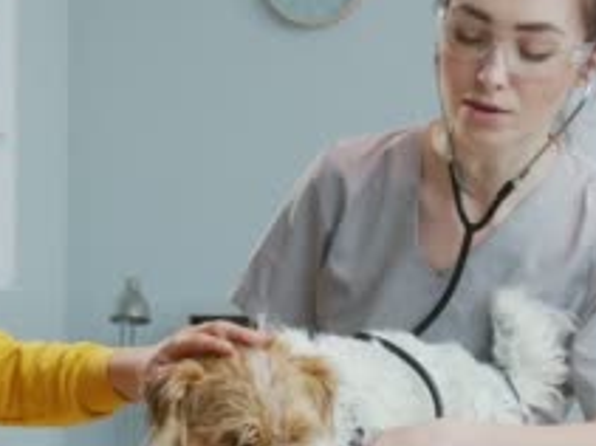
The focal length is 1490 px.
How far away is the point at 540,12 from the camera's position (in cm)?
163

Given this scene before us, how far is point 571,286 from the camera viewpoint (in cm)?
174

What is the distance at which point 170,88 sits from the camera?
415cm

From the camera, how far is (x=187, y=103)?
4.13m

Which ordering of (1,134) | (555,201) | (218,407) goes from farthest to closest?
1. (1,134)
2. (555,201)
3. (218,407)

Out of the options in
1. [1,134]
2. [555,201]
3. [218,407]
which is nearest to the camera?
[218,407]

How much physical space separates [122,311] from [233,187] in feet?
1.53

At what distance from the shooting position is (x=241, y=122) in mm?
4081

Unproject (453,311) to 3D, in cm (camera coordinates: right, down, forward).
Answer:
(18, 10, 175)

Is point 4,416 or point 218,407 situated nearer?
point 218,407

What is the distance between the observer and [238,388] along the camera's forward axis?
1.47 m

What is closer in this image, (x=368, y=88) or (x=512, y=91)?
(x=512, y=91)

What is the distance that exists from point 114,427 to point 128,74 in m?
0.99

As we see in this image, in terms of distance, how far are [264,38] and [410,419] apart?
259 cm

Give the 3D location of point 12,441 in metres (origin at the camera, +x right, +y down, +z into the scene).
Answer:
(-0.77, 0.59, 3.96)

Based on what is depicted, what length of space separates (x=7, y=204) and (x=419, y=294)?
7.79 feet

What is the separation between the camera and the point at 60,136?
4.18 m

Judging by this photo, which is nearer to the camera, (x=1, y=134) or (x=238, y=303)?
(x=238, y=303)

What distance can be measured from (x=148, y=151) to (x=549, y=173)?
2.49 meters

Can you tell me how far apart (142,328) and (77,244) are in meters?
0.31

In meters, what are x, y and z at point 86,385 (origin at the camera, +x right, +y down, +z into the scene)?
(-0.26, 0.20, 1.80)

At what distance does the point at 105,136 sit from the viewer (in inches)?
165

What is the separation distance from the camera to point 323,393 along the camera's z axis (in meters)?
1.49
